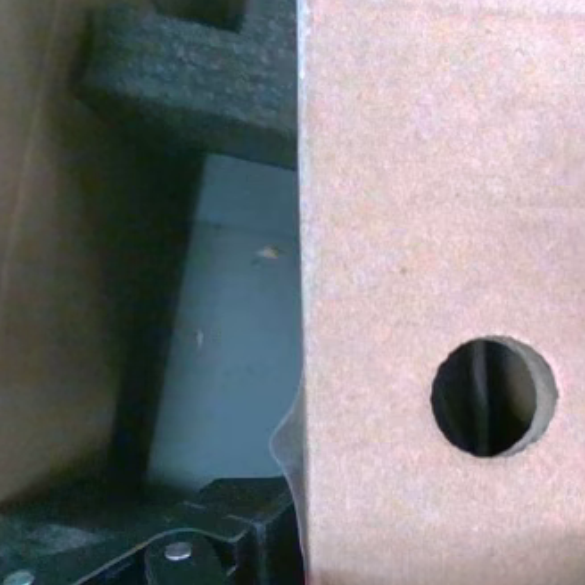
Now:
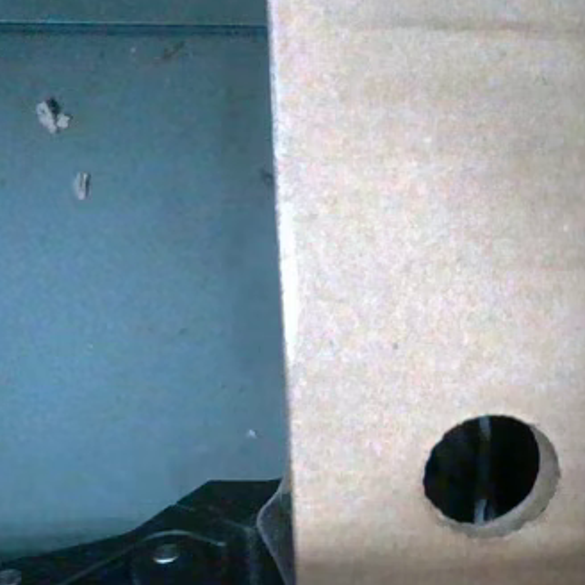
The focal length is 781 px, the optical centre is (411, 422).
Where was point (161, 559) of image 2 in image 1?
on the gripper
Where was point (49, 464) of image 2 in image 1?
[257, 450]
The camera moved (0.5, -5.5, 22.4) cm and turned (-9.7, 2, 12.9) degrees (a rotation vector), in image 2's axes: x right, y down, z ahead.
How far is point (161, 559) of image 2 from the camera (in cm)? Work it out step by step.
In image 1: it moves with the camera, so can't triangulate
Estimated depth ≈ 11.2 cm
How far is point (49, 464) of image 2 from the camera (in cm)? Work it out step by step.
In image 1: (257, 450)
Lens distortion: small
With the camera's turn undone = (257, 450) rotated by (9.7, -2, -12.9) degrees = (223, 355)
Disparity in x = 223 - 49 = 174 px
Pixels from centre = 223 - 411 = -188 px
Depth = (focal length · move right - pixels from centre · move ahead) / disparity = (781 · 0.5 - (-188) · 22.4) / 174 = (390.5 - (-4211.2)) / 174 = 4601.7 / 174 = 26.4 cm
